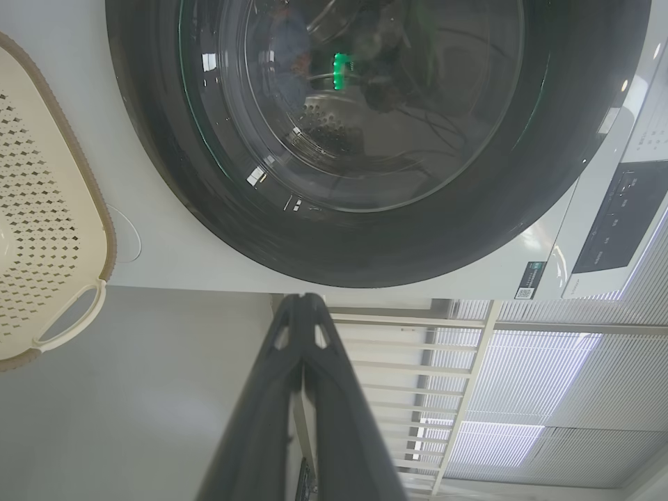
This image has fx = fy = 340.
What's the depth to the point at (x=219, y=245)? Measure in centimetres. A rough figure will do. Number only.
46

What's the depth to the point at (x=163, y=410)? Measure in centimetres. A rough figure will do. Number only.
73

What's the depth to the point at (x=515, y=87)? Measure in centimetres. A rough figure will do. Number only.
32

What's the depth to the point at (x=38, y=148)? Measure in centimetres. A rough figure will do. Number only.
34

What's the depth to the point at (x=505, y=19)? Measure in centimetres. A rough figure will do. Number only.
30

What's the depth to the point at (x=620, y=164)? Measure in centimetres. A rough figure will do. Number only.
34

